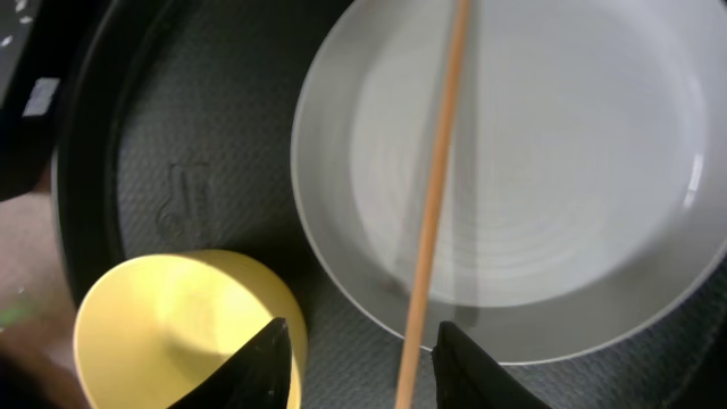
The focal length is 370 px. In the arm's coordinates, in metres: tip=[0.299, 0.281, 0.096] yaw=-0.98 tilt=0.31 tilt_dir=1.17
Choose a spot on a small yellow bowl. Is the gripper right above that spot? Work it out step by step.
Small yellow bowl: pixel (175, 308)
Spot straight below the gripper: (394, 238)
Offset right in the image ≈ -0.131 m
Offset up in the image ≈ -0.050 m
Image right, in the arm's axes = (cos(yaw), sin(yaw)) = (cos(-0.98), sin(-0.98)) = (0.557, -0.830)
Image up, in the arm's axes = (-sin(yaw), cos(yaw)) = (0.830, 0.557)
Move = offset right × image right + offset up × image up = -0.131 × (0.557, -0.830) + (-0.050) × (0.830, 0.557) = (-0.114, 0.081) m
Target = tip + move = (0.299, 0.281) + (-0.114, 0.081) = (0.185, 0.362) m
Distance to move = √((-0.114)² + 0.081²) = 0.140 m
Lined up (within 0.02 m)? 0.140 ≥ 0.02, so no
